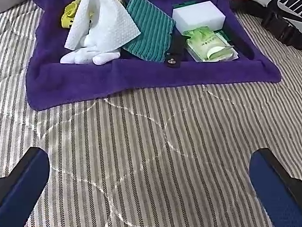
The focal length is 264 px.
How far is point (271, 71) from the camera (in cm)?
40.5
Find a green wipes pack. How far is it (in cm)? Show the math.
Location: (208, 45)
Opposite edges: (185, 45), (228, 43)
Span in the image = √((228 - 185)² + (45 - 43)²) = 43 px
Physical span ≈ 6.8 cm
Distance = focal length × physical span / span in the image = 264 × 6.8 / 43 = 41.7 cm
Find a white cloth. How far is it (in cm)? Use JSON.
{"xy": [102, 24], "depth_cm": 34.6}
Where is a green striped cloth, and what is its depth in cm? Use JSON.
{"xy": [150, 28], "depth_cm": 39.1}
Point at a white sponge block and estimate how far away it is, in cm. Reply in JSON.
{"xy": [199, 15], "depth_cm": 43.5}
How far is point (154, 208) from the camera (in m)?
0.255
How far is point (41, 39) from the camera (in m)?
0.344
